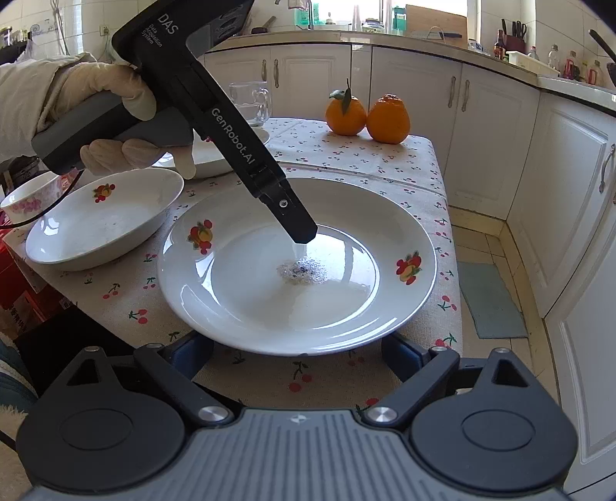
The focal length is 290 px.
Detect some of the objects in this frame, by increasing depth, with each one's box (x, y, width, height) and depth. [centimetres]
- orange fruit: [366, 94, 45, 50], 43.1 cm
- orange fruit: [325, 81, 42, 55], 45.3 cm
- clear glass cup: [229, 81, 43, 45], 49.7 cm
- white kitchen cabinet: [444, 64, 96, 155], 85.4 cm
- white kitchen cabinet: [370, 47, 92, 126], 91.2 cm
- white kitchen cabinet: [269, 44, 82, 76], 107.5 cm
- white kitchen cabinet: [204, 47, 68, 48], 112.9 cm

